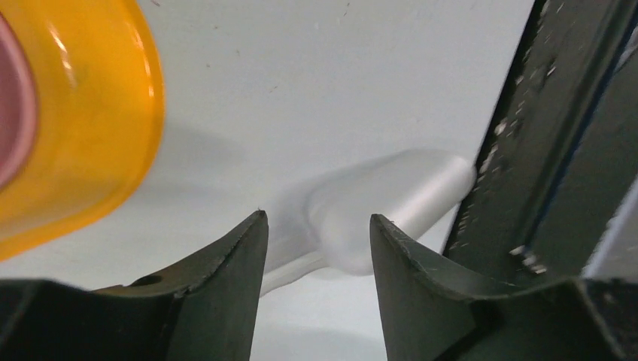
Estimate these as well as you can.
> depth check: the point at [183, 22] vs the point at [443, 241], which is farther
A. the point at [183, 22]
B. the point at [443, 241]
B
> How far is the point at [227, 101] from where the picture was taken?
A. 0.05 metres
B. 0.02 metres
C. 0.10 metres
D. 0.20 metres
D
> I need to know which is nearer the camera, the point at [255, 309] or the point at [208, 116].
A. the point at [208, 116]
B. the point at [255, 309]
B
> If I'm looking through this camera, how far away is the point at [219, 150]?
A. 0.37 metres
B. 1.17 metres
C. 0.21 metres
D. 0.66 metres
C
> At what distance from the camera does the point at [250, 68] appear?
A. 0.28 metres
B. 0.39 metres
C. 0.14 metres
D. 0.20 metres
D
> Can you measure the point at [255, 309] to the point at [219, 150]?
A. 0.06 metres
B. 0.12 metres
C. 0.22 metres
B
